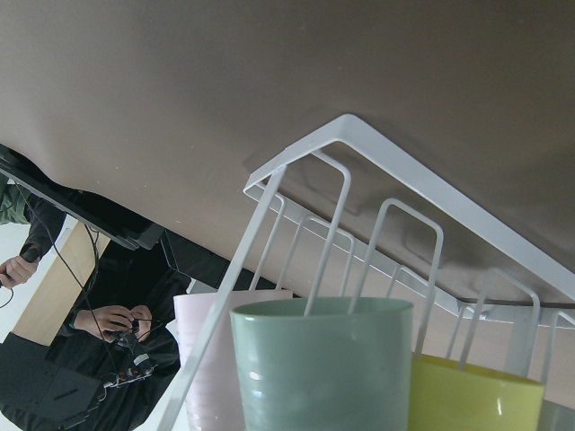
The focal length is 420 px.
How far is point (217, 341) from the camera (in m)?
0.229
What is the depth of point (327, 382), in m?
0.141
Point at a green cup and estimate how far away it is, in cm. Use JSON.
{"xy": [330, 370], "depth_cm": 14.1}
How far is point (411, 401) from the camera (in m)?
0.180
